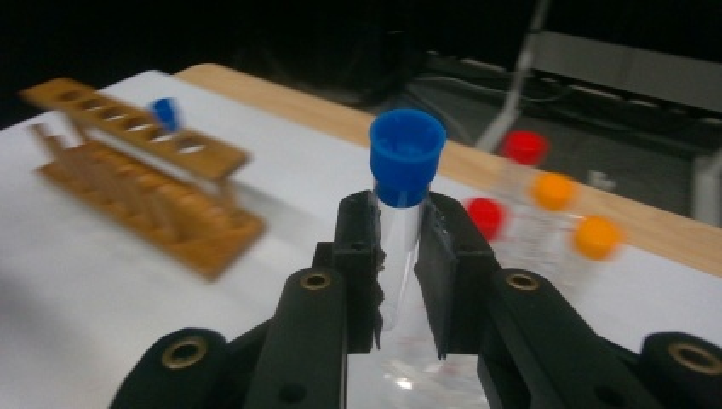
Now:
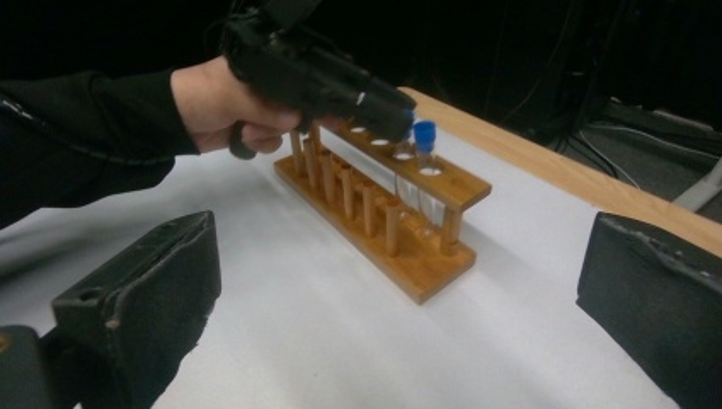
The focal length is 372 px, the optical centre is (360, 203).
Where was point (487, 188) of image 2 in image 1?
[241, 156]
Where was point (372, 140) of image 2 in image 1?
[129, 127]
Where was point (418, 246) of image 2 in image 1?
[203, 227]
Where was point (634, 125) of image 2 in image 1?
[450, 73]
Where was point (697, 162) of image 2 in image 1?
[498, 99]
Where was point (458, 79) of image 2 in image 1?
[288, 47]
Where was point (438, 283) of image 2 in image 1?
[225, 258]
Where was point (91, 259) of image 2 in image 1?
out of view
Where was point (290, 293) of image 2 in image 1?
[61, 312]
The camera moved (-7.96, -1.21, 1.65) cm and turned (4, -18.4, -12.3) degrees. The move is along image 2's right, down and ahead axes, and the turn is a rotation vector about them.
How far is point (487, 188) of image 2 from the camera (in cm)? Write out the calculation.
Match in image 1: (241, 156)
Lens distortion: small
Without the rotation = (241, 156) rotated by (-4, 18.4, 12.3) degrees = (373, 173)
Shift in x = 373 - 487 = -114 px
Pixels from centre = 373 - 360 = 13 px
Depth = (focal length * move right - pixels from centre * move ahead) / shift = (372 * (-7.96) - 13 * 1.65) / (-114) = (-2961.12 - 21.45) / (-114) = -2982.57 / (-114) = 26.2 cm
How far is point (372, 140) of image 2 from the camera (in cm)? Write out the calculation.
Match in image 1: (129, 127)
Lens distortion: small
Without the rotation = (129, 127) rotated by (-4, 18.4, 12.3) degrees = (287, 132)
Shift in x = 287 - 372 = -85 px
Pixels from centre = 287 - 360 = -73 px
Depth = (focal length * move right - pixels from centre * move ahead) / shift = (372 * (-7.96) - (-73) * 1.65) / (-85) = (-2961.12 - (-120.45)) / (-85) = -2840.67 / (-85) = 33.4 cm
